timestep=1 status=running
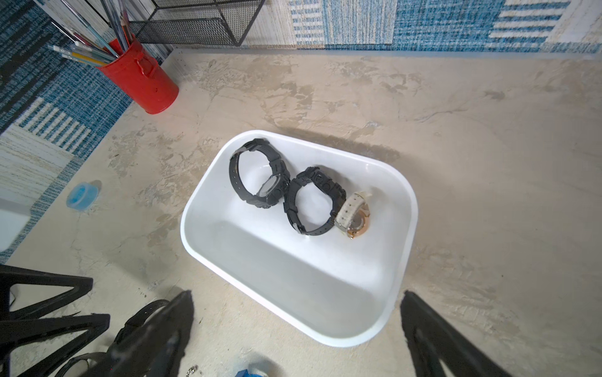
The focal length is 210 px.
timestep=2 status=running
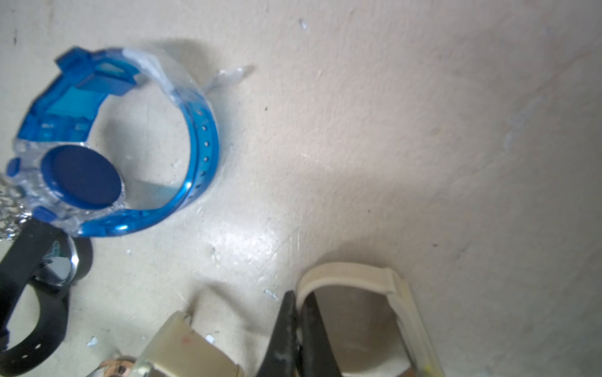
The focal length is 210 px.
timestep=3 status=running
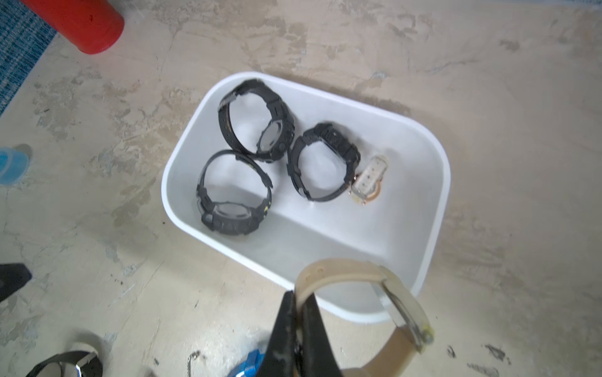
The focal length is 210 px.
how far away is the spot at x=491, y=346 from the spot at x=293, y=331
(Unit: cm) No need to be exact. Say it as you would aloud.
twenty-four centimetres
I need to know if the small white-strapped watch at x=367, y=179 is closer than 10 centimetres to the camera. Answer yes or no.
no
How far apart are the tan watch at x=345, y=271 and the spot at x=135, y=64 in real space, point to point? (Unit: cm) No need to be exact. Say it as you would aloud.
forty-five centimetres
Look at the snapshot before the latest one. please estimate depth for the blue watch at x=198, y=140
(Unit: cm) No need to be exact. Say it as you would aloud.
nine centimetres
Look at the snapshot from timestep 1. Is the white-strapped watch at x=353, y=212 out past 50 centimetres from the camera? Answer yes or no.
no
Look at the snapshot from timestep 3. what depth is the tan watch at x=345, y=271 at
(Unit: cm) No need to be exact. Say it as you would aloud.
nine centimetres
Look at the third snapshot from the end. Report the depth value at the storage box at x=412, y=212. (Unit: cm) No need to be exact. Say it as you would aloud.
nineteen centimetres
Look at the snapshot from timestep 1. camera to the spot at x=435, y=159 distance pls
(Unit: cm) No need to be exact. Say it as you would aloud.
twenty-eight centimetres
